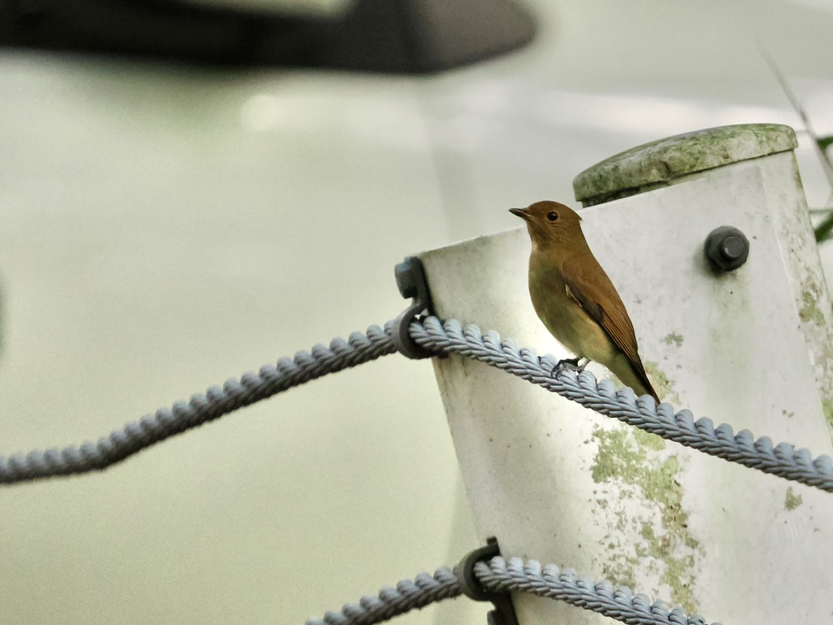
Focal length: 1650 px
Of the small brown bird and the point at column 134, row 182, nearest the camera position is the small brown bird.
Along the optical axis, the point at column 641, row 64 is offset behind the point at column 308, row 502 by 41 centimeters.
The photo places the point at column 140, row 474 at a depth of 120 centimeters.
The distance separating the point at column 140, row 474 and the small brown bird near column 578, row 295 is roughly 47 centimeters.
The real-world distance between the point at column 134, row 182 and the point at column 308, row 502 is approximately 29 centimeters.
